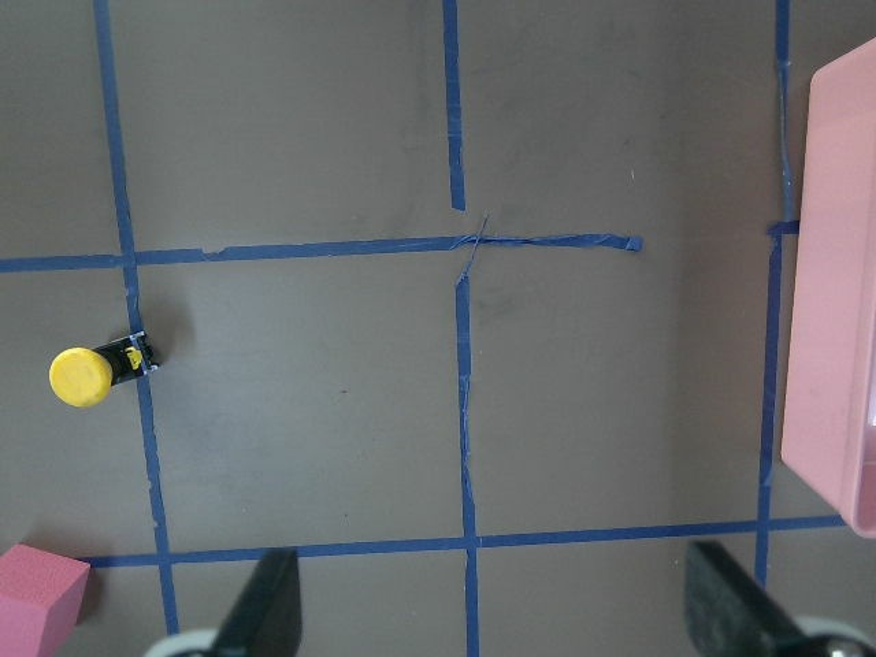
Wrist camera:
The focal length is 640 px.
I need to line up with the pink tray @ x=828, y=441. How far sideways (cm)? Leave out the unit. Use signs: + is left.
-24.9
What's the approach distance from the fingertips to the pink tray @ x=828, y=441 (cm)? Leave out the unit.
27.0
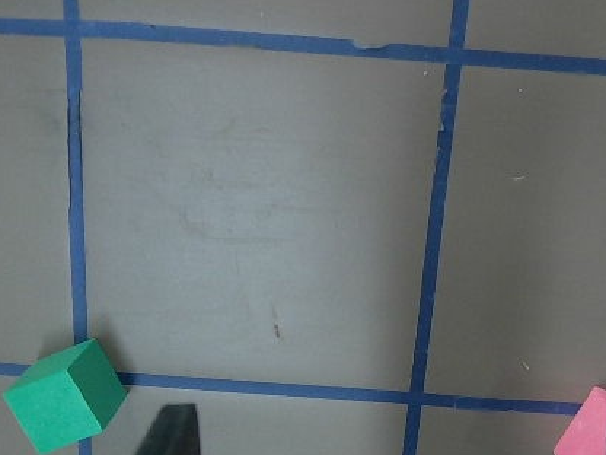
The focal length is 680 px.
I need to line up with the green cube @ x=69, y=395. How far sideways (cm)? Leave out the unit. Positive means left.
+19.9
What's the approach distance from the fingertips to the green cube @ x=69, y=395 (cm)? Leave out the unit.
25.4
